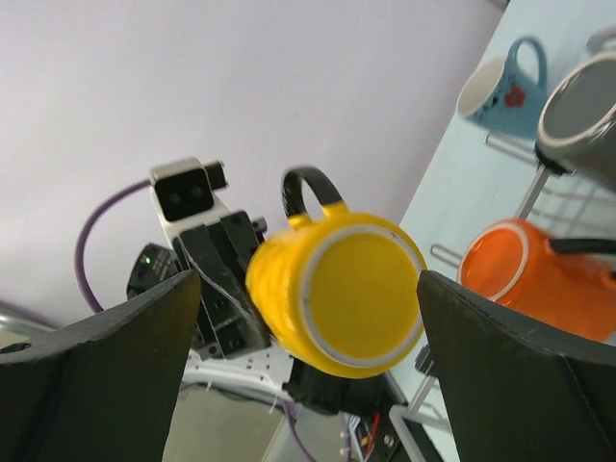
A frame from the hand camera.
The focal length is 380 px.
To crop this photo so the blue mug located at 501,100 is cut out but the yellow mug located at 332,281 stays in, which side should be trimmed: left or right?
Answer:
Right.
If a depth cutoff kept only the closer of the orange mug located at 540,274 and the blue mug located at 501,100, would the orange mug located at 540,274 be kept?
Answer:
Yes.
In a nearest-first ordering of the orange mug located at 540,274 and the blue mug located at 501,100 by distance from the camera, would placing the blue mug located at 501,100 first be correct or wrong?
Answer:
Wrong.
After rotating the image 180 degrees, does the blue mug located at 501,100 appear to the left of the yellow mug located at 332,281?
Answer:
Yes.
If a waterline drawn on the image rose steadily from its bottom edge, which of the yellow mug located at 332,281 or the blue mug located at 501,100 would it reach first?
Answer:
The yellow mug.
